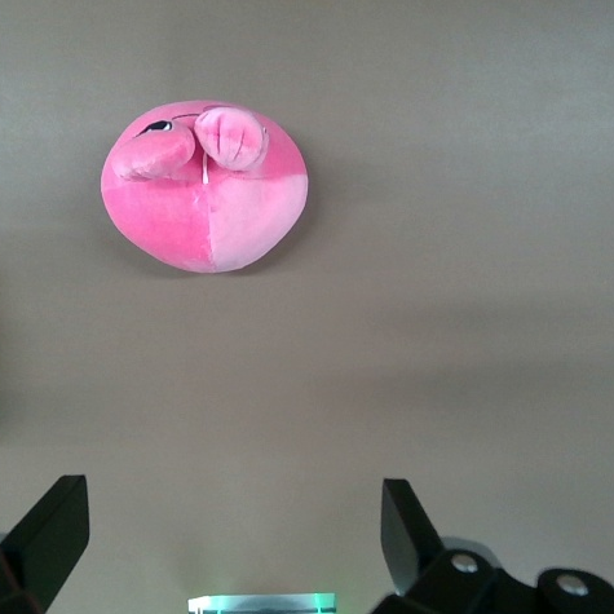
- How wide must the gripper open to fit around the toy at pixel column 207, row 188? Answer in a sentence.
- Measured across, the toy at pixel column 207, row 188 comes to 6 inches.
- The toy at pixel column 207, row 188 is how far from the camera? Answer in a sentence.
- The toy at pixel column 207, row 188 is at a depth of 15 inches.
